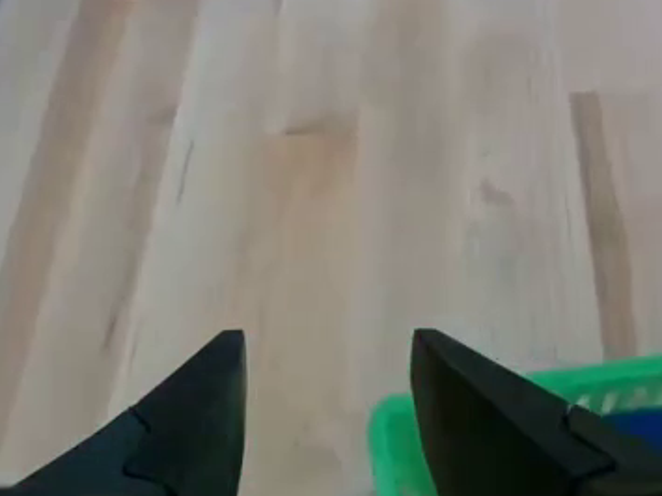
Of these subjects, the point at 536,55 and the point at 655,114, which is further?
the point at 536,55

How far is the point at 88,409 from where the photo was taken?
8.94 inches

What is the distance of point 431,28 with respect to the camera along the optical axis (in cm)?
28.9

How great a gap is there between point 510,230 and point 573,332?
0.04 meters

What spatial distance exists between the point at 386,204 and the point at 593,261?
79mm

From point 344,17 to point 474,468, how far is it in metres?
0.26

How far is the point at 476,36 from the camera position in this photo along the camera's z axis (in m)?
0.28

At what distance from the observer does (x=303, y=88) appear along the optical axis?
0.937 ft

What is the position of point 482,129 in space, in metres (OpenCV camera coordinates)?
(0.062, -0.049, 0.258)

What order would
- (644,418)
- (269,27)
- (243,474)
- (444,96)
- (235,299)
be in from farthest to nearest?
(269,27) > (444,96) > (235,299) > (243,474) > (644,418)

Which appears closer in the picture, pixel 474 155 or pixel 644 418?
pixel 644 418

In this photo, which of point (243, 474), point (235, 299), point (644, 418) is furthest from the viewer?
point (235, 299)

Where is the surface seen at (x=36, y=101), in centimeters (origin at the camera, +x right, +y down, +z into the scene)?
(-15.7, -7.8, 31.4)

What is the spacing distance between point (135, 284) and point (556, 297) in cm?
16.3

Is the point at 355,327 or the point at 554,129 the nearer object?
the point at 355,327

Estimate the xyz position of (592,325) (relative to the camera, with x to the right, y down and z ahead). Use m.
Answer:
(0.088, 0.026, 0.213)

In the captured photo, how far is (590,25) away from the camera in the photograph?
0.27 metres

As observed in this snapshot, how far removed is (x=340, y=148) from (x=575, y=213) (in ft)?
0.32

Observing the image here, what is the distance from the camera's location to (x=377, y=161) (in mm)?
260

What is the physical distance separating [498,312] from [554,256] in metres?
0.03

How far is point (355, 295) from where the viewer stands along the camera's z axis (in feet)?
0.76

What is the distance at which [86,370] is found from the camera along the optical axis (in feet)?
0.77

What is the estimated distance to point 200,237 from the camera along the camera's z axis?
256mm
